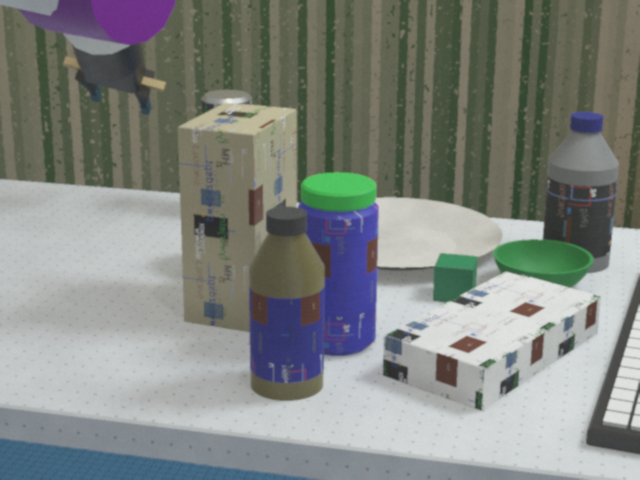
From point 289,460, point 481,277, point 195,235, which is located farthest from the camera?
point 481,277

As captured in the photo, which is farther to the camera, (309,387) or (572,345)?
(572,345)

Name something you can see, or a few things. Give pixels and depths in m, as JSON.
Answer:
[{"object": "box", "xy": [490, 338], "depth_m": 0.925}, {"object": "jar", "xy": [345, 256], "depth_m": 0.940}]

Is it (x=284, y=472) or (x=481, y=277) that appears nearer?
(x=284, y=472)

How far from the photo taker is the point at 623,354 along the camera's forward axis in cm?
94.9

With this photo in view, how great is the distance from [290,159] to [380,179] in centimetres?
257.0

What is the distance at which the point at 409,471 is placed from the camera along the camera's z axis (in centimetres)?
83.1

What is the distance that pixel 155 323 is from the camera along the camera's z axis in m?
1.034

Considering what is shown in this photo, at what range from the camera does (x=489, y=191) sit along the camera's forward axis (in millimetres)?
3683

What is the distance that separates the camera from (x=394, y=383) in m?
0.929

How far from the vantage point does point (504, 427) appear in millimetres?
864

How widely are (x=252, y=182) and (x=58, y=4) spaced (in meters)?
0.240

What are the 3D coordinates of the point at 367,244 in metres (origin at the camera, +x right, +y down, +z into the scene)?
(0.037, 0.004, 0.946)

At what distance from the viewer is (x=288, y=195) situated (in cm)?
104.8

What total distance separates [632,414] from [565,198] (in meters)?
0.323

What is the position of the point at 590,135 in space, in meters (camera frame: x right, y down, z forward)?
(0.253, -0.098, 1.126)

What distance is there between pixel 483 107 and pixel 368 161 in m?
0.379

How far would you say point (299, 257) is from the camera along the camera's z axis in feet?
2.864
